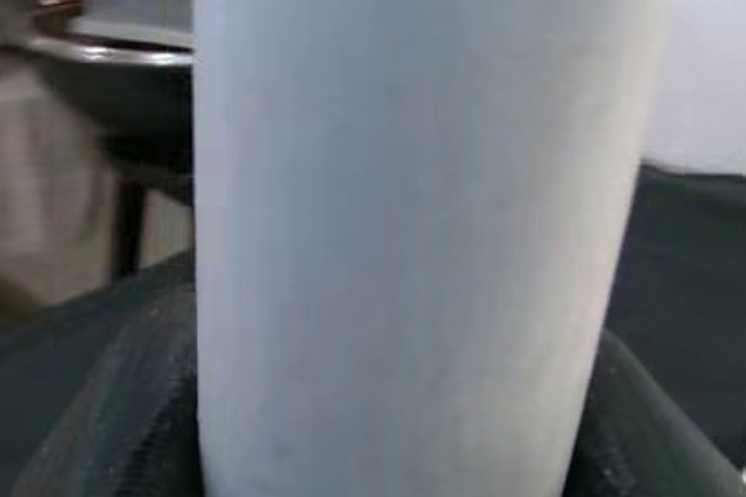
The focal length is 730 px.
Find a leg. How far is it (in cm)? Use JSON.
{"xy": [407, 164], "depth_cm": 5.1}
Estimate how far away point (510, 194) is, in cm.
5.2
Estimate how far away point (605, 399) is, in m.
0.07
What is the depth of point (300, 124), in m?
0.05
